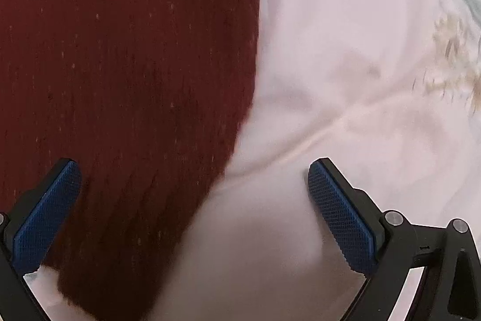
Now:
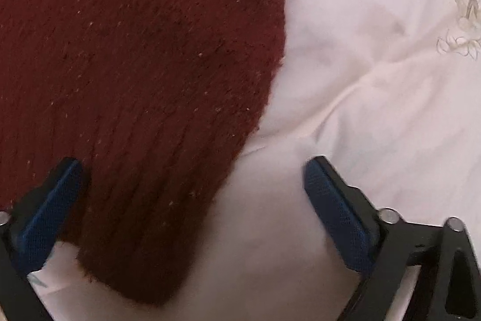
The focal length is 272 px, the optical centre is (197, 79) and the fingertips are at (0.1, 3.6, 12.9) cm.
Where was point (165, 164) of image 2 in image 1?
[136, 205]
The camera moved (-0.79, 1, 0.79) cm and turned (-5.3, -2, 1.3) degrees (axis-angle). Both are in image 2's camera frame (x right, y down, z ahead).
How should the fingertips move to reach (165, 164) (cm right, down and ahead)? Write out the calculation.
Match in image 1: (136, 205)
Lens distortion: too large to triangulate
Depth ~ 10.4 cm
Right of the camera ~ -1.3 cm
Down from the camera ~ 3.4 cm
Offset = (right, down, depth) - fingertips = (-1.3, 3.4, 10.4) - (0.1, 3.6, 12.9) = (-1.4, -0.2, -2.5) cm
Between the fingers? yes
